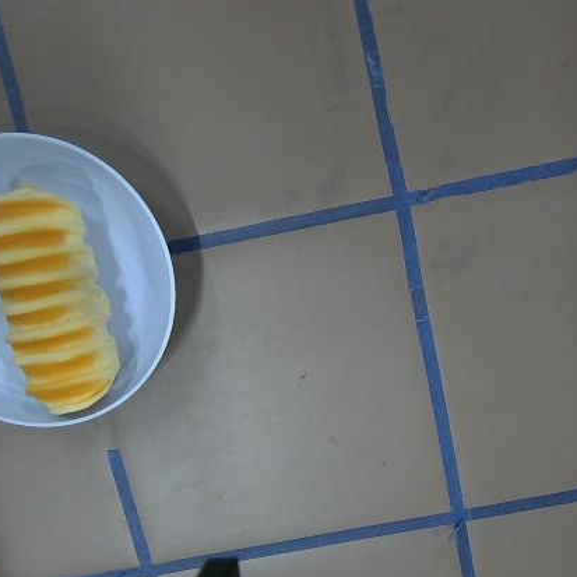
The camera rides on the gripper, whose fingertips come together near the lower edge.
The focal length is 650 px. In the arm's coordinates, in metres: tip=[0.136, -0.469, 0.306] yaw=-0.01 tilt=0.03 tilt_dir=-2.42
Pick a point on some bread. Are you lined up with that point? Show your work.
Bread: at (52, 299)
Going straight down, the gripper lands at: (411, 359)
Offset right in the picture ≈ -0.236 m
Offset up in the picture ≈ 0.053 m
Picture right, in the arm's axes = (cos(yaw), sin(yaw)) = (cos(-0.01), sin(-0.01)) = (1.000, -0.010)
Picture up, in the arm's axes = (-sin(yaw), cos(yaw)) = (0.010, 1.000)
Move = offset right × picture right + offset up × picture up = -0.236 × (1.000, -0.010) + 0.053 × (0.010, 1.000) = (-0.235, 0.055) m
New position = tip + move = (0.136, -0.469) + (-0.235, 0.055) = (-0.099, -0.414) m
Length of the move = √((-0.235)² + 0.055²) = 0.241 m
Lined up (within 0.02 m)? 0.241 ≥ 0.02, so no
